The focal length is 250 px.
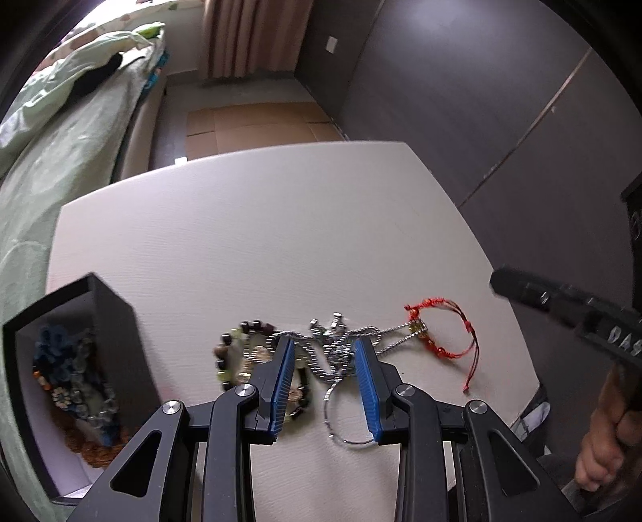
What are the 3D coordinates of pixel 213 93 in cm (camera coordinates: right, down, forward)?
(-60.4, -102.3, 97.8)

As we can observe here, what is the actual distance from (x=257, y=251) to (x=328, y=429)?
0.134 meters

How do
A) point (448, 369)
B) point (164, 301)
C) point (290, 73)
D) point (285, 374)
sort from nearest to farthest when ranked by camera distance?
point (285, 374) < point (164, 301) < point (448, 369) < point (290, 73)

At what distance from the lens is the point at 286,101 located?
105.6 centimetres

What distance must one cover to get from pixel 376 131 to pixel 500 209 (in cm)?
55.9

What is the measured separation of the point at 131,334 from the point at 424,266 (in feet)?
0.768

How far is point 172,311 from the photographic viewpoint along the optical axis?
0.144 meters

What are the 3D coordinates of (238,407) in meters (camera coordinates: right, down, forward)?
(-0.025, 0.039, 0.064)

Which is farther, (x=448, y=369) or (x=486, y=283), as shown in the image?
(x=486, y=283)

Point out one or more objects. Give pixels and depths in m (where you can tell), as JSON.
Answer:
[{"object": "dark wardrobe wall", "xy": [482, 100], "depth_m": 0.398}, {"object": "black box", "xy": [68, 386]}, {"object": "white table", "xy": [261, 225], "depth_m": 0.188}, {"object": "red cord bracelet", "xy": [445, 329]}]

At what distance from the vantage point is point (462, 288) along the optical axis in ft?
0.689

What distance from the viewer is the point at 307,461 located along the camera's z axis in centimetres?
12.5

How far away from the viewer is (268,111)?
97.7cm

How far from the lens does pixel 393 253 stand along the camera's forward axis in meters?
0.207

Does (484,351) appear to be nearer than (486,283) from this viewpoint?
Yes

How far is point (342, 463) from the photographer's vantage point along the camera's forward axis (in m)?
0.129

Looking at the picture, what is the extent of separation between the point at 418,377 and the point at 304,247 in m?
0.132

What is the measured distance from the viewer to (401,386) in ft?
0.250
